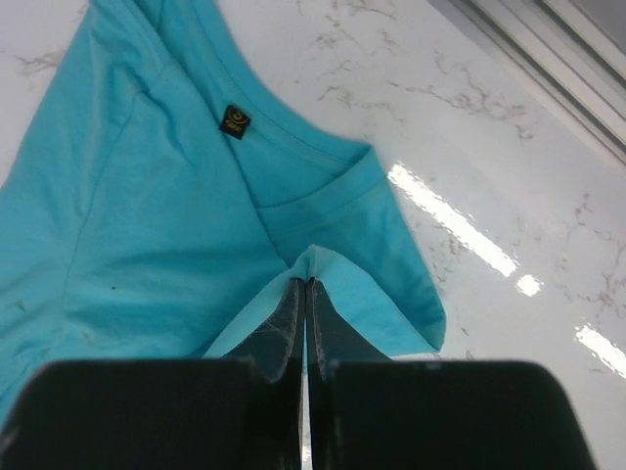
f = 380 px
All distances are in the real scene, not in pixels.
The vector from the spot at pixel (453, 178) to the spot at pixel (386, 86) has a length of 6.9 centimetres.
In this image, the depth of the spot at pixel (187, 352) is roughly 28.0 centimetres.
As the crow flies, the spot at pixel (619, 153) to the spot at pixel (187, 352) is 31.1 centimetres.
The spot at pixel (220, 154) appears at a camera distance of 24.2 centimetres.
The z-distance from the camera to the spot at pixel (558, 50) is 21.4 centimetres.
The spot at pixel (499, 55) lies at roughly 21.7 centimetres from the camera.
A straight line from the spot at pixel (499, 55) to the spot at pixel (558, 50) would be 3.2 centimetres long.
